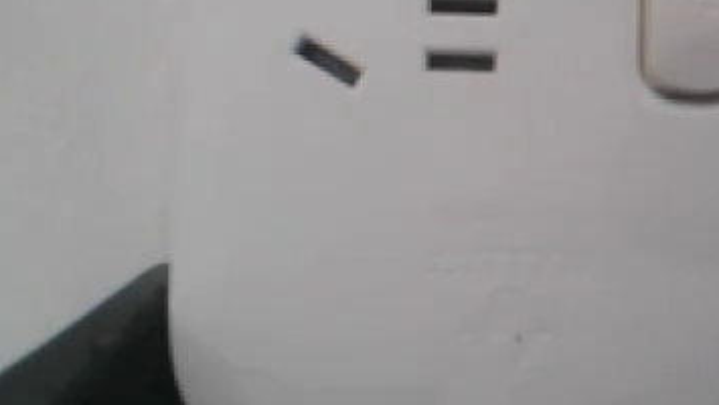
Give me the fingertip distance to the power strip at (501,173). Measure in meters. 0.031
